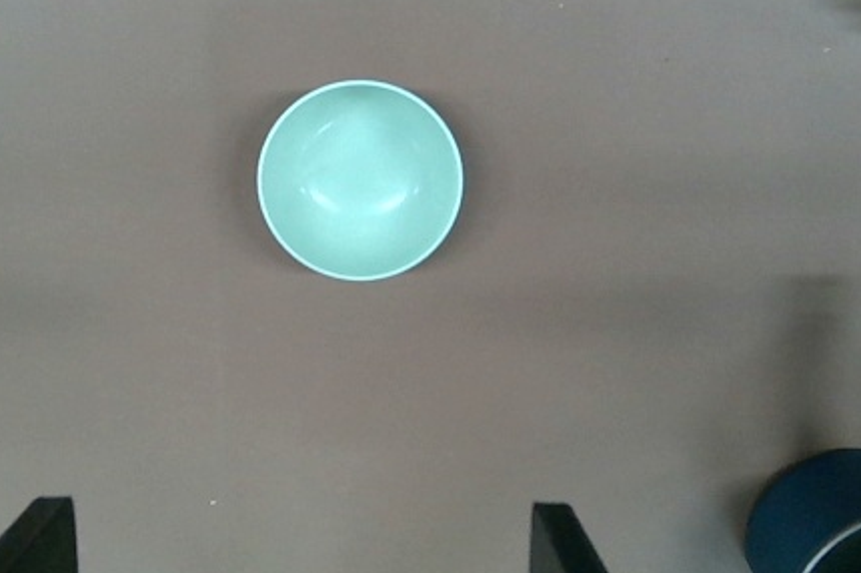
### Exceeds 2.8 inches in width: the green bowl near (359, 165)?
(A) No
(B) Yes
B

